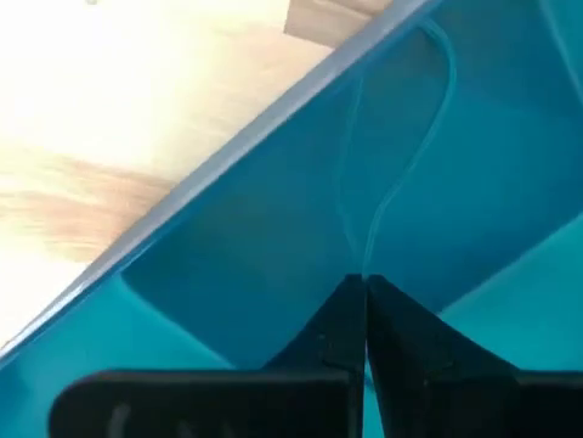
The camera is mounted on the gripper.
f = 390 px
Operator: Which is nearer to us in this shot, the spot at (x=406, y=420) or the spot at (x=442, y=251)? Answer in a sentence.
Robot: The spot at (x=406, y=420) is nearer.
Operator: Are the camera and the teal bin located at (x=508, y=183) separated by more than 9 centimeters? Write 1 for yes and 0 for no.
Robot: 1
Operator: How far is it from the spot at (x=91, y=207) over to the teal bin located at (x=508, y=183)? Round it. Tell me briefly.
Robot: roughly 15 centimeters
Operator: Which of the two, the spot at (x=276, y=259) or the spot at (x=126, y=157), is further from the camera? Answer in a sentence.
Robot: The spot at (x=276, y=259) is deeper.
Operator: distance camera the spot at (x=91, y=207)
Round it. Tell me briefly.
Robot: 13 centimeters.
